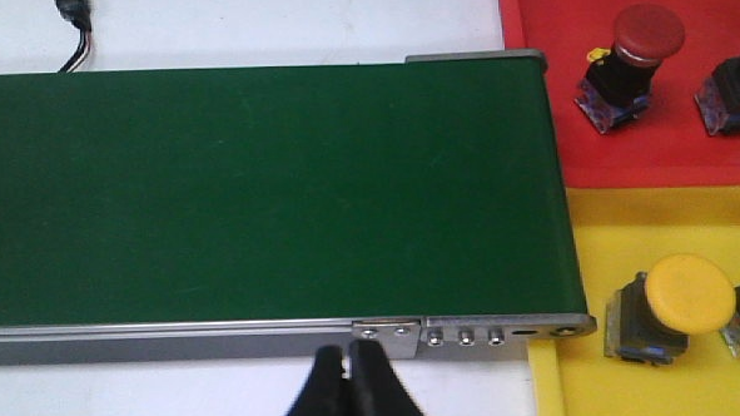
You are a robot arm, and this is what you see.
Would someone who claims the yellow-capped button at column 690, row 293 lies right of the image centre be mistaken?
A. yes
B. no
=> B
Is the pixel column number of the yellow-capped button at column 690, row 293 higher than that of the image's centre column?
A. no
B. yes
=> B
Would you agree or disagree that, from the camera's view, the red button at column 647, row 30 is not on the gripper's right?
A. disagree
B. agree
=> A
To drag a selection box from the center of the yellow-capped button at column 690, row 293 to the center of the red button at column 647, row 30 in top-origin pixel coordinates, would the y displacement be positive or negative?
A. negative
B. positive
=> A
